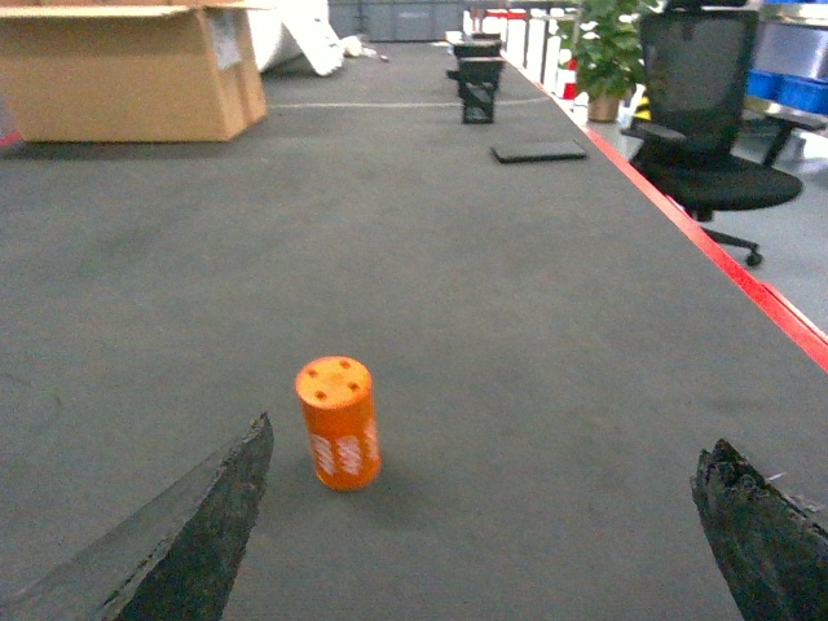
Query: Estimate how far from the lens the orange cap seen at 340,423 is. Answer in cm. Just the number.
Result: 31.0
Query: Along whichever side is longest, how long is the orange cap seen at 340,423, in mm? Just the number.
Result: 90
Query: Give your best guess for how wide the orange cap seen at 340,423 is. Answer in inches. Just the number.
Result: 1.7
